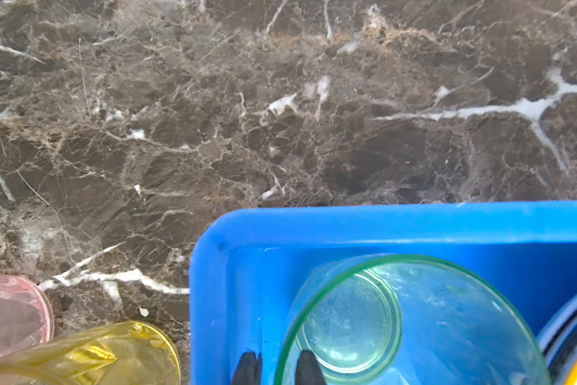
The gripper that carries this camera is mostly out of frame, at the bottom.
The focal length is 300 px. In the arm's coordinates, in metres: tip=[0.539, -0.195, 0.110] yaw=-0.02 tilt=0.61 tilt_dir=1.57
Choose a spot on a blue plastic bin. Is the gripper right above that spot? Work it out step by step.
Blue plastic bin: at (456, 225)
Going straight down, the gripper lands at: (273, 374)
Error right in the image ≈ 0.056 m
Error up in the image ≈ 0.043 m
Image right, in the arm's axes = (cos(yaw), sin(yaw)) = (cos(-0.02), sin(-0.02)) = (1.000, -0.020)
Image up, in the arm's axes = (-sin(yaw), cos(yaw)) = (0.020, 1.000)
Move = error right * image right + error up * image up = 0.056 * (1.000, -0.020) + 0.043 * (0.020, 1.000) = (0.057, 0.042) m
New position = tip + move = (0.539, -0.195) + (0.057, 0.042) = (0.596, -0.153) m
Distance to move = sqrt(0.057^2 + 0.042^2) = 0.071 m
Lined up (within 0.02 m)? 0.071 >= 0.02, so no
